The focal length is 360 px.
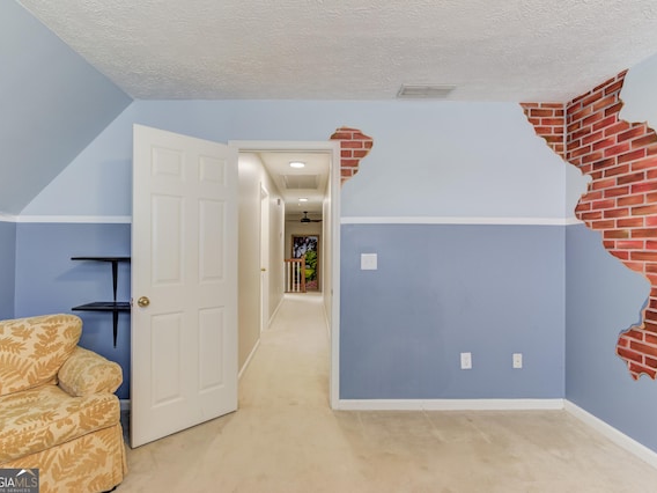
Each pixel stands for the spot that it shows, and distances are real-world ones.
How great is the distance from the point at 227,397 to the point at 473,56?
2.80 meters

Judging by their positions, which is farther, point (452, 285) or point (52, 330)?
point (452, 285)

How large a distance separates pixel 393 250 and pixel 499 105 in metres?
1.39

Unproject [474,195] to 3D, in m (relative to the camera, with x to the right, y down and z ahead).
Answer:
(1.14, -0.40, 2.75)

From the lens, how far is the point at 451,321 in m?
2.74

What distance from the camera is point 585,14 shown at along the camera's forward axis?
1.69 meters

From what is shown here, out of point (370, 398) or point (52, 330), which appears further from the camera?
point (370, 398)

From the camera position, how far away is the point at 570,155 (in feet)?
8.82

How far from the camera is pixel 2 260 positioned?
2.52m

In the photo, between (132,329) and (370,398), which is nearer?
(132,329)

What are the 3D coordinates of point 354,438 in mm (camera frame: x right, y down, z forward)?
(170, 1242, 2311)

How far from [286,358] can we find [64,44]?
10.7 feet

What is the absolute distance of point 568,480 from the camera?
73.8 inches

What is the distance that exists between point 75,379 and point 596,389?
3237 millimetres

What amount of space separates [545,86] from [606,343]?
5.90 ft

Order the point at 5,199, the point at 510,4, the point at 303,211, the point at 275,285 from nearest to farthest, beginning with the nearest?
the point at 510,4 < the point at 5,199 < the point at 275,285 < the point at 303,211

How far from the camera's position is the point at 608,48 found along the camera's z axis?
1.97m

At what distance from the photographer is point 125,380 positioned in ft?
8.96

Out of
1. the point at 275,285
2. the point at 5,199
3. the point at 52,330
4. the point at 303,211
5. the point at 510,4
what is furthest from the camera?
the point at 303,211

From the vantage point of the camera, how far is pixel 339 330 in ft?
9.03

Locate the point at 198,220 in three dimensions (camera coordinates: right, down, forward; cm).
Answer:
(-90, -18, 249)

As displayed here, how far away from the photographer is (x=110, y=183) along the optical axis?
2.69 m

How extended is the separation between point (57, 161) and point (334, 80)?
2040 mm
